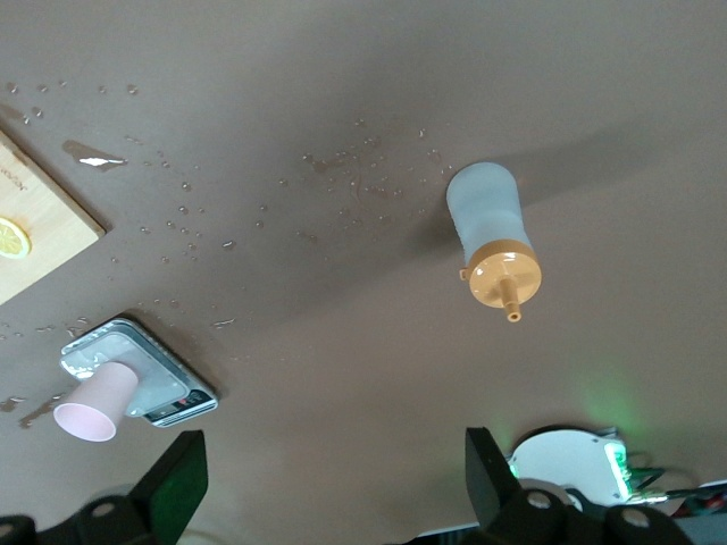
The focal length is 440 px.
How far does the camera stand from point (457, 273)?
52.1 cm

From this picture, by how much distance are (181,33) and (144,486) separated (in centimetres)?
40.8

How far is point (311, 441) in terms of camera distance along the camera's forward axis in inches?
29.32

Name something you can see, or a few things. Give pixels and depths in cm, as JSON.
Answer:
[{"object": "sauce", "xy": [492, 234], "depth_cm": 34.4}]

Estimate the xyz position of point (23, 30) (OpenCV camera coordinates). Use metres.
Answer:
(-0.318, -0.227, 0.406)

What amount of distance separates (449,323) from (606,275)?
0.191 m

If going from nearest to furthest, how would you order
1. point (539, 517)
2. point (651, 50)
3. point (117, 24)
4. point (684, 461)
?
1. point (539, 517)
2. point (651, 50)
3. point (117, 24)
4. point (684, 461)

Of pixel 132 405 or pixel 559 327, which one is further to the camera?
pixel 132 405

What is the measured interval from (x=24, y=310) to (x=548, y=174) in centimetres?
71.4

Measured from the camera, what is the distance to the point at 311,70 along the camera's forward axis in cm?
40.5

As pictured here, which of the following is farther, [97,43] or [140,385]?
[140,385]

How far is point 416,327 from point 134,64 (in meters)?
0.426

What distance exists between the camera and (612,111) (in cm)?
40.1

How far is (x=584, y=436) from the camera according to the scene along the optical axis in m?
0.651

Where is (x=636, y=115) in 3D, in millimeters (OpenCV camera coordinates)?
(249, -147, 401)

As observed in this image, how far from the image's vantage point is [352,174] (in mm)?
461

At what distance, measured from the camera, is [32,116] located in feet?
1.492

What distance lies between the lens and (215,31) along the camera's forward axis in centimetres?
39.2
